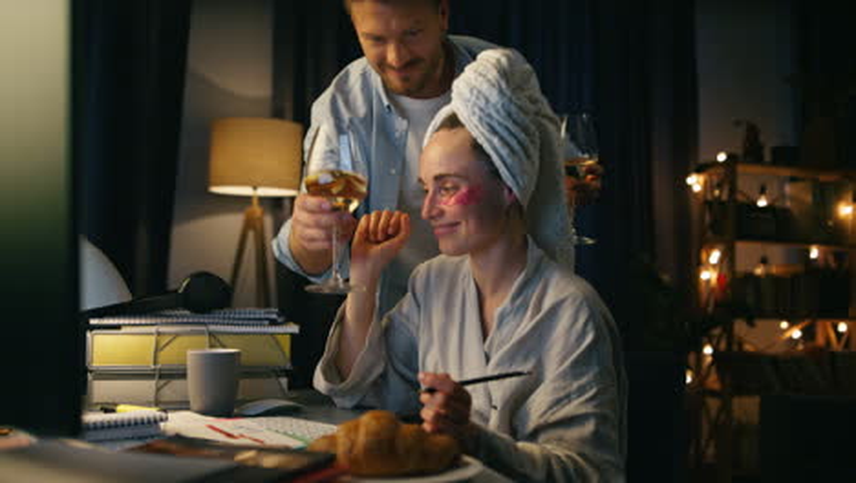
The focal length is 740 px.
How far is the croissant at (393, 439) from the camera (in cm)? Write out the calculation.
Opposite edges: (308, 447), (458, 447)
Real size ≈ 15.3 cm
Size in the image = 458 - 308 = 150 px
Depth = focal length * real size / size in the image = 740 * 15.3 / 150 = 75.5 cm
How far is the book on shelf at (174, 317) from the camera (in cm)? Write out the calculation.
Opposite edges: (89, 318), (281, 316)
Real size ≈ 37.9 cm
Size in the image = sqrt((281 - 89)^2 + (318 - 316)^2) = 192 px
Depth = focal length * real size / size in the image = 740 * 37.9 / 192 = 146.1 cm
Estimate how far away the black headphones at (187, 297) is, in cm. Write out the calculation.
Opposite edges: (82, 311), (232, 289)
Real size ≈ 32.6 cm
Size in the image = sqrt((232 - 82)^2 + (311 - 289)^2) = 152 px
Depth = focal length * real size / size in the image = 740 * 32.6 / 152 = 158.7 cm
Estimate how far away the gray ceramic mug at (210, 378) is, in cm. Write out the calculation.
Opposite edges: (213, 348), (213, 416)
Real size ≈ 11.2 cm
Size in the image = 416 - 348 = 68 px
Depth = focal length * real size / size in the image = 740 * 11.2 / 68 = 121.9 cm
